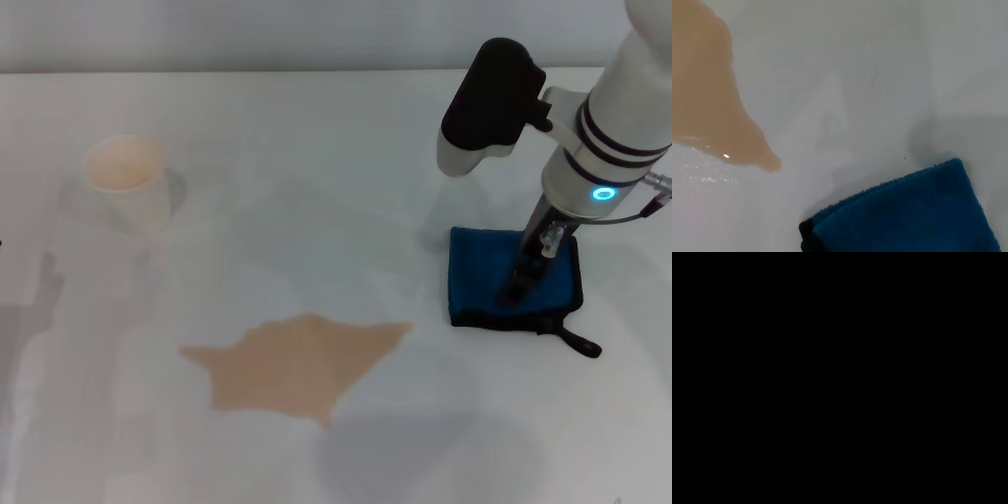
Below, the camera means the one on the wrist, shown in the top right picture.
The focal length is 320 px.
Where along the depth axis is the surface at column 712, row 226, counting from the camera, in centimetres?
approx. 22.4 cm
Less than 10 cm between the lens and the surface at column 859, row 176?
no
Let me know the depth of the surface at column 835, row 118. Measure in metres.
approx. 0.228 m
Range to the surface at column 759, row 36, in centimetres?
approx. 22.3 cm
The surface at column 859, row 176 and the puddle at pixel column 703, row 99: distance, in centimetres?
approx. 12.2 cm
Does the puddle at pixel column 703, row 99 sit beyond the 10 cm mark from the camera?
yes
